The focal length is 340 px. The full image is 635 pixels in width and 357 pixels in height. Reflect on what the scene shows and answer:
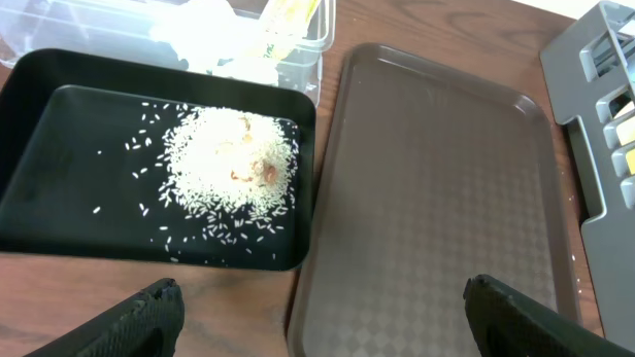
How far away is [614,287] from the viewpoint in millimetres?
359

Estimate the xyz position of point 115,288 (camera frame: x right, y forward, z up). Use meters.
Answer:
(-0.165, 0.275, -0.091)

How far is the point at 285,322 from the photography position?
29.5 centimetres

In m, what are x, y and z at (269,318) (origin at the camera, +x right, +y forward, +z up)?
(-0.042, 0.293, -0.122)

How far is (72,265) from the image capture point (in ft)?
0.90

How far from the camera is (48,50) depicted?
30.8cm

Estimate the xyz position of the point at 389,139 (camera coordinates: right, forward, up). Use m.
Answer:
(0.086, 0.399, 0.047)

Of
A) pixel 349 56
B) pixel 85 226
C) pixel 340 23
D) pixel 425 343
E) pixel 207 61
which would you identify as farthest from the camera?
pixel 340 23

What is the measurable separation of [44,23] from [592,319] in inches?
24.93

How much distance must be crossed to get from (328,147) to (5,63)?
0.33 m

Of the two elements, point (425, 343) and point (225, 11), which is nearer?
point (425, 343)

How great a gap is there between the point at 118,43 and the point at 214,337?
0.30 metres

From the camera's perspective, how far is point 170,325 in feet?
0.30

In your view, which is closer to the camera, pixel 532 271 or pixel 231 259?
pixel 231 259

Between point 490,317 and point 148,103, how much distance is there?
14.23 inches

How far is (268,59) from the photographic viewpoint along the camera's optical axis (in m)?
0.33

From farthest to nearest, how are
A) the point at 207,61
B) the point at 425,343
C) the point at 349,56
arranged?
the point at 349,56 → the point at 207,61 → the point at 425,343

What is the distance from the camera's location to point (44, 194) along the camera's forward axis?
0.29 meters

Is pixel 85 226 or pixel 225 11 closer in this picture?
pixel 85 226

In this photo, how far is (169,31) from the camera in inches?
12.36

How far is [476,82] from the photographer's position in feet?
1.53

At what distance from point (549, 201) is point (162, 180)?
1.488ft

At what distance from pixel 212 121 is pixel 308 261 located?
0.575 ft
